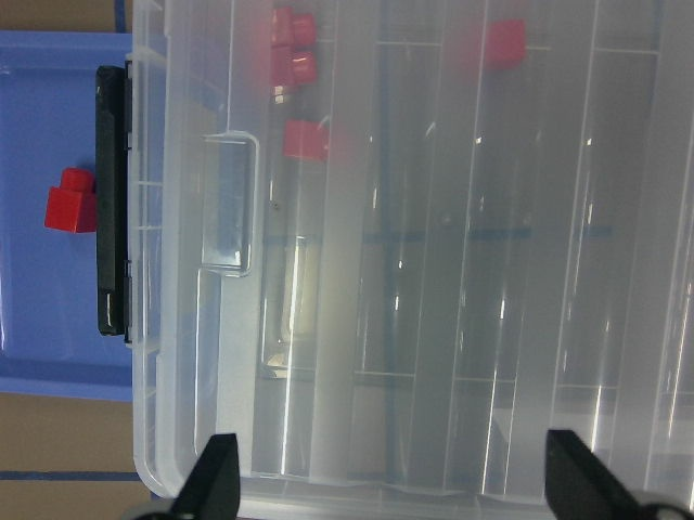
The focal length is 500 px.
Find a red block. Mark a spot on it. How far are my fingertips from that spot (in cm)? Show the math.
Where the fingertips would meet: at (388, 442), depth ≈ 16.0 cm
Red block: at (71, 208), depth ≈ 44.9 cm
Forward = object depth - fingertip depth = 44.9 - 16.0 = 28.9 cm
Right of the fingertips ≈ -26.1 cm
Down from the fingertips ≈ -10.5 cm
Straight-line distance = √(forward² + right² + down²) = √(28.9² + (-26.1)² + (-10.5)²) = 40.3 cm
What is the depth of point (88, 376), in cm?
48.0
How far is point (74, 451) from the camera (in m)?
0.503
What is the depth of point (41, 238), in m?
0.485
